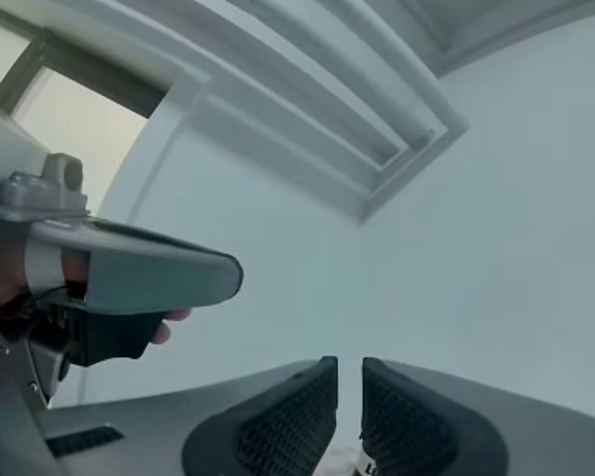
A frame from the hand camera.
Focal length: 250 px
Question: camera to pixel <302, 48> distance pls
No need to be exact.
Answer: That's 0.82 m.

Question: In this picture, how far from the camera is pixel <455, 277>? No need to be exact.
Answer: About 0.64 m from the camera.

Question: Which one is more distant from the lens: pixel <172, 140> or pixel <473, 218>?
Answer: It would be pixel <172, 140>.

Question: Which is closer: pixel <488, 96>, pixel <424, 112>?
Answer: It's pixel <488, 96>.

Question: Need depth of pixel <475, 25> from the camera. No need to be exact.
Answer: Around 1.13 m.

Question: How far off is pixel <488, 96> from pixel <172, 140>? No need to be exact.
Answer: Roughly 1.28 m.

